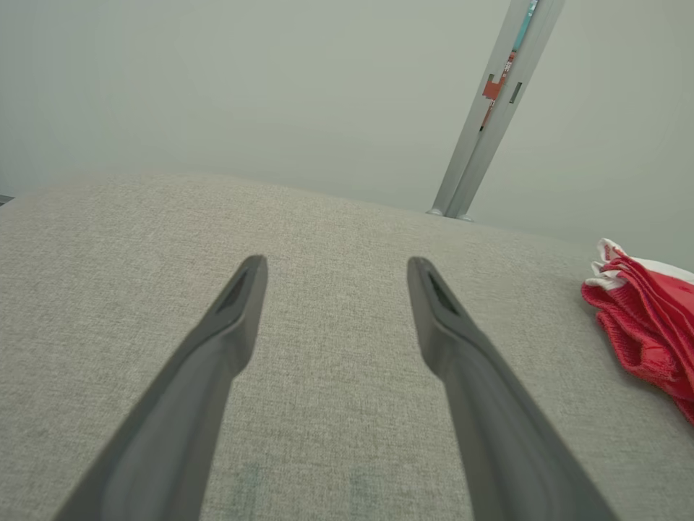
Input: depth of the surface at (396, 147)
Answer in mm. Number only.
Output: 662
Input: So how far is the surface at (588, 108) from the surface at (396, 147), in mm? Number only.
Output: 339
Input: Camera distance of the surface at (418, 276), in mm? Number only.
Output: 97
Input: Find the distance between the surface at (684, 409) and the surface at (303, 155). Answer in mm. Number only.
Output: 610
